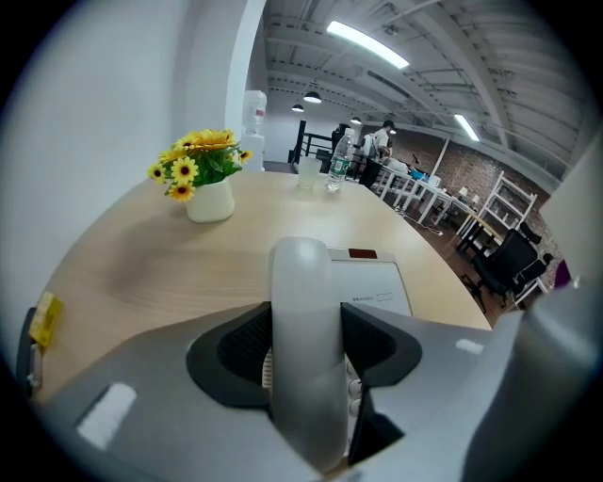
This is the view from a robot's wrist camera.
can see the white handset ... YES
